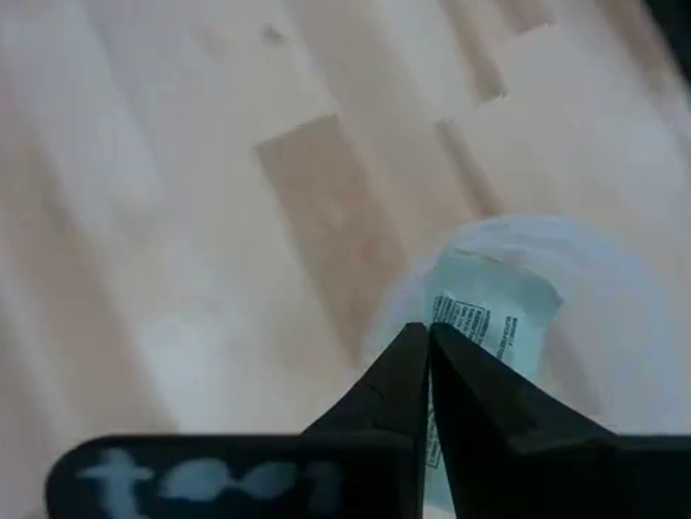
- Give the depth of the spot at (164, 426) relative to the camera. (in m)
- About 0.223 m
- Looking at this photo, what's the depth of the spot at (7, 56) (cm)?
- About 23.9 cm
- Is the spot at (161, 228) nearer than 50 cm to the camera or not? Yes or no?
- Yes
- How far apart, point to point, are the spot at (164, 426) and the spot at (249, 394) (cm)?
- About 4.1 cm
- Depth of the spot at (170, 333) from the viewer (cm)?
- About 22.7 cm
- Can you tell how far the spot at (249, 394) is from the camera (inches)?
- About 8.8 in
